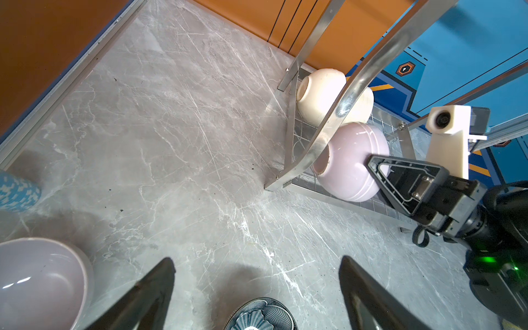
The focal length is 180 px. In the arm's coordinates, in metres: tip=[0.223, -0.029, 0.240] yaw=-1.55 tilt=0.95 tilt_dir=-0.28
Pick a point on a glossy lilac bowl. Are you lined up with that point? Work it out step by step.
Glossy lilac bowl: pixel (358, 140)
Spot straight below the gripper: (204, 256)
Gap right in the picture ≈ 0.159 m
Gap up in the picture ≈ 0.129 m
Picture right, in the arm's axes = (cos(yaw), sin(yaw)) = (cos(-1.55), sin(-1.55)) = (0.021, -1.000)
Picture up, in the arm's axes = (-sin(yaw), cos(yaw)) = (1.000, 0.021)
Move = gap right × picture right + gap up × picture up = 0.159 × (0.021, -1.000) + 0.129 × (1.000, 0.021) = (0.132, -0.156) m
New position = tip + move = (0.223, -0.029) + (0.132, -0.156) = (0.355, -0.185) m
Length of the move = √(0.132² + (-0.156)²) = 0.204 m
Lined up (within 0.02 m)? 0.204 ≥ 0.02, so no
